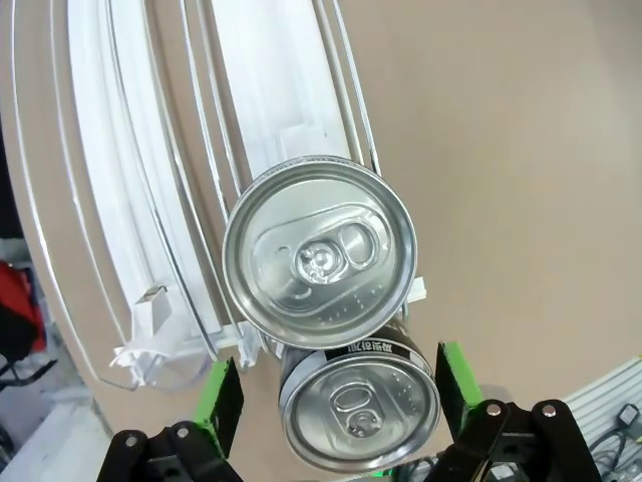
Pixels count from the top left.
- Distance of the spot at (29, 100) relative to the black can seen at (360, 407)?
- 32 cm
- Quick one: depth of the black can seen at (360, 407)?
- 11 cm
- closer to camera: the spot at (364, 177) or the spot at (49, 380)?
- the spot at (364, 177)
- Tell me the distance between the camera and the spot at (570, 19).
- 22 cm
- Checking: how far is the spot at (555, 409) from my camera right now?
- 8 cm
- Is the spot at (29, 100) set back farther from the camera than the spot at (519, 456)? Write 1 for yes and 0 for no.
- 1
- How far away from the viewer does the spot at (356, 301) sit?
- 10 cm
